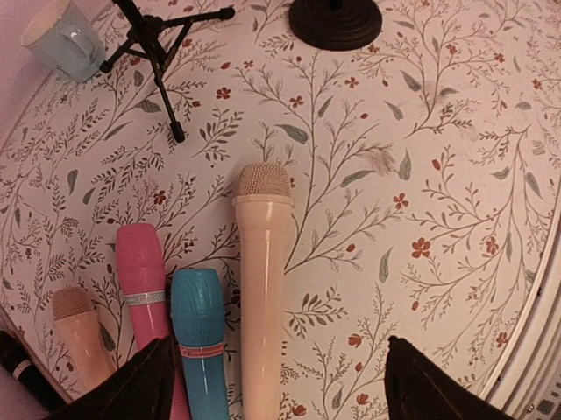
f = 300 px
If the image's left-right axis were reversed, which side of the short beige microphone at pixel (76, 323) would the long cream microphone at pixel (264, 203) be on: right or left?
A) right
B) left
B) left
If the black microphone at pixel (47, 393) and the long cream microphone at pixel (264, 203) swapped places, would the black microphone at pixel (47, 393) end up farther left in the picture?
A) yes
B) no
B) no
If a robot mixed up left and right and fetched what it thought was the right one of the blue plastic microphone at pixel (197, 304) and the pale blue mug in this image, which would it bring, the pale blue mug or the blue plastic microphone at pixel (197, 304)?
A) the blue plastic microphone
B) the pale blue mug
B) the pale blue mug
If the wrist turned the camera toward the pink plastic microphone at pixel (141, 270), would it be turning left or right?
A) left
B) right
A) left
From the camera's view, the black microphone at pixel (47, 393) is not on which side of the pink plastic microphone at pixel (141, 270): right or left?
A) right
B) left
A) right
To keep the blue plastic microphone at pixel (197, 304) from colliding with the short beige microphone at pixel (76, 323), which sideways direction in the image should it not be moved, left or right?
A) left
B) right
A) left
